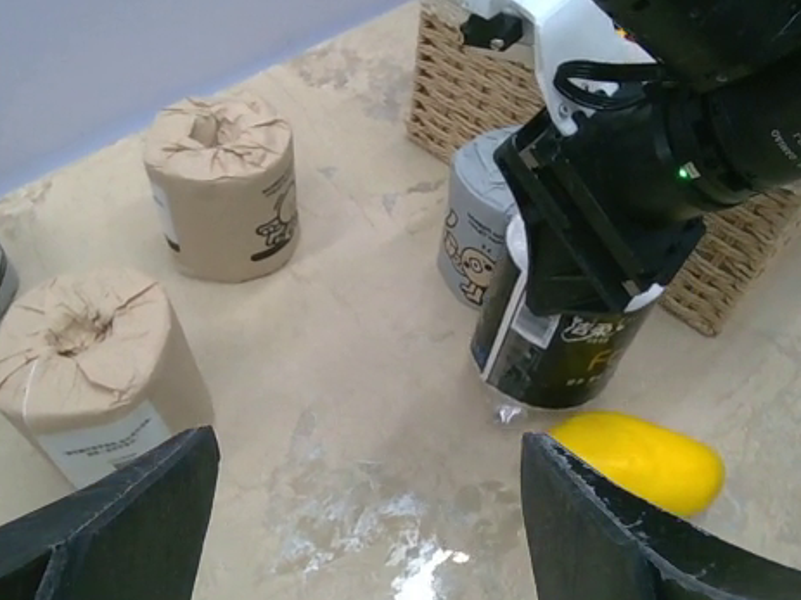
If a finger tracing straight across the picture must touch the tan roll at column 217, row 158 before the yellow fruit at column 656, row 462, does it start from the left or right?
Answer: left
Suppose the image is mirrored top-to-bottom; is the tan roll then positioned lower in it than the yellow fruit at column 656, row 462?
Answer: yes
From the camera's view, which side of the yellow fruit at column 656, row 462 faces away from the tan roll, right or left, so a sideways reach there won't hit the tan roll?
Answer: right
